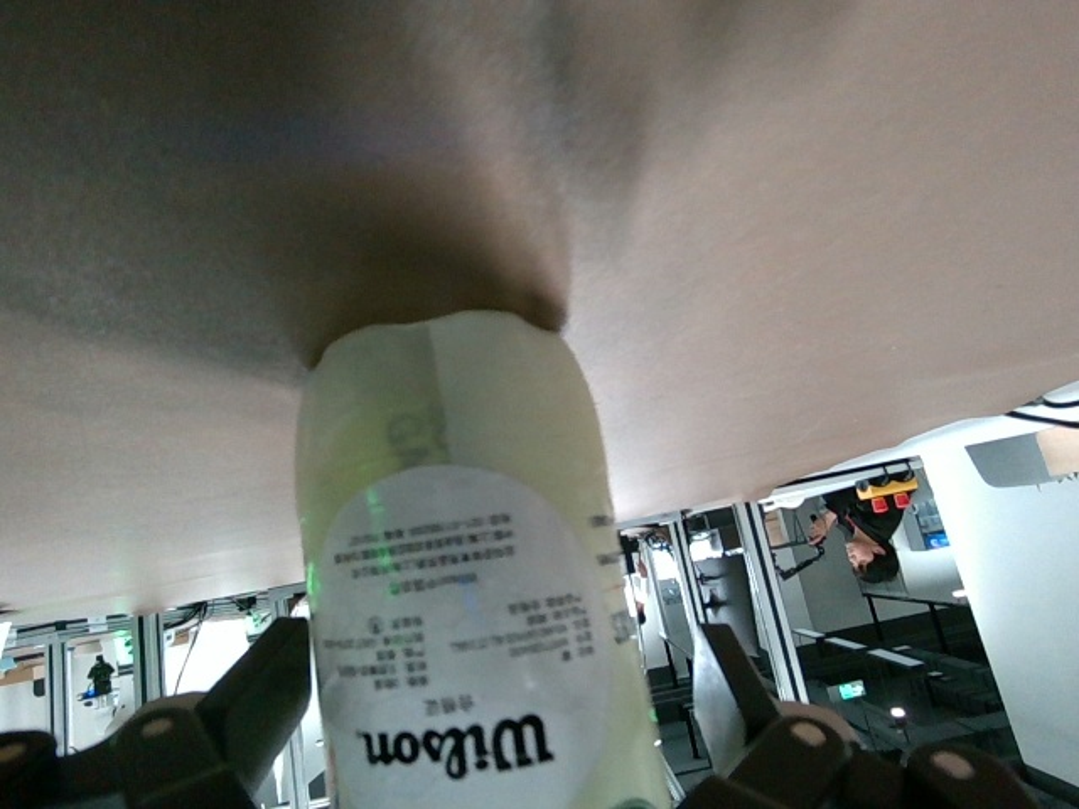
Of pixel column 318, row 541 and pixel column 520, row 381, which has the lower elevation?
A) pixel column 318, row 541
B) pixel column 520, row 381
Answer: B
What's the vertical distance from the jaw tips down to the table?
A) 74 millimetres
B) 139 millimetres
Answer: A
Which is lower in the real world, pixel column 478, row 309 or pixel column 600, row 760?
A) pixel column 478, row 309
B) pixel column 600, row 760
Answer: A
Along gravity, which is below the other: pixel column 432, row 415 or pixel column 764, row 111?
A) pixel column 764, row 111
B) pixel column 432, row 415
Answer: A
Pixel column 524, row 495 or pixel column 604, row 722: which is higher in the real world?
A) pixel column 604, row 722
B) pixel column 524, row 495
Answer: A
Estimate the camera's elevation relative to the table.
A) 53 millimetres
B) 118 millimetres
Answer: A
